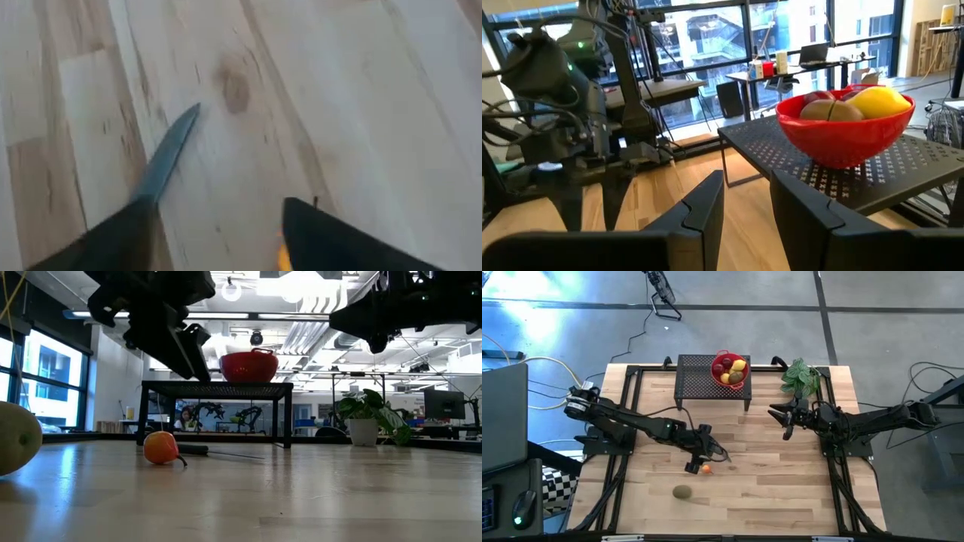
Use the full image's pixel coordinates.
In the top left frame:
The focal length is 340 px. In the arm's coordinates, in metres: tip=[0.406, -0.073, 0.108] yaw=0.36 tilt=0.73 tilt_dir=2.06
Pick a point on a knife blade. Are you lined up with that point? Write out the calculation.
Knife blade: pixel (166, 156)
Going straight down, the gripper lands at: (228, 252)
Gap right in the image ≈ -0.035 m
Gap up in the image ≈ 0.057 m
Image right, in the arm's axes = (cos(yaw), sin(yaw)) = (cos(0.36), sin(0.36)) = (0.936, 0.352)
Image up, in the arm's axes = (-sin(yaw), cos(yaw)) = (-0.352, 0.936)
Move = gap right · image right + gap up · image up = -0.035 · (0.936, 0.352) + 0.057 · (-0.352, 0.936) = (-0.053, 0.041) m
Goal = tip + move = (0.406, -0.073) + (-0.053, 0.041) = (0.353, -0.032) m
Length of the move = √((-0.053)² + 0.041²) = 0.067 m
Lined up (within 0.02 m)? 0.067 ≥ 0.02, so no
